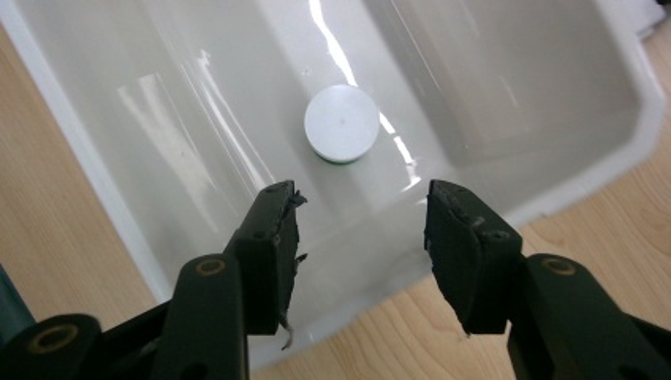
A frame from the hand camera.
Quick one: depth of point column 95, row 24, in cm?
~16 cm.
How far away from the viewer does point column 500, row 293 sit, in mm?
~76 mm.
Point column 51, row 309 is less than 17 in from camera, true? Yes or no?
Yes.
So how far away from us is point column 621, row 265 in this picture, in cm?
~24 cm.
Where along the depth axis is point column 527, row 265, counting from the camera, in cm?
~7 cm.
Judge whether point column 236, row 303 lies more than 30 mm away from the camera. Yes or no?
Yes.
